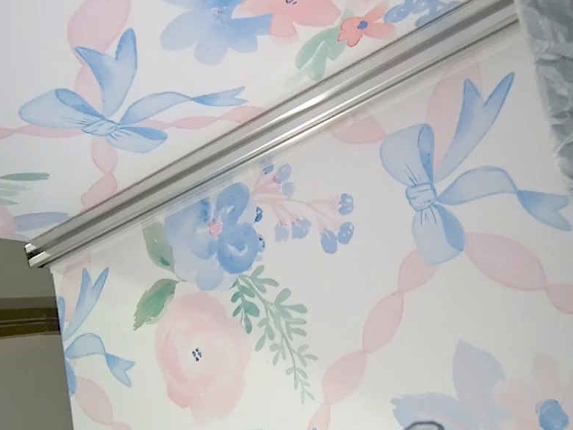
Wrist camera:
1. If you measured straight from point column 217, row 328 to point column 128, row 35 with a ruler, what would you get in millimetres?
317 mm
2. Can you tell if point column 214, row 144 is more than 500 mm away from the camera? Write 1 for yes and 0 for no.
1
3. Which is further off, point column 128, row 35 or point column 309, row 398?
point column 309, row 398
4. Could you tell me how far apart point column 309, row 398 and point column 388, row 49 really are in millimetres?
359 mm
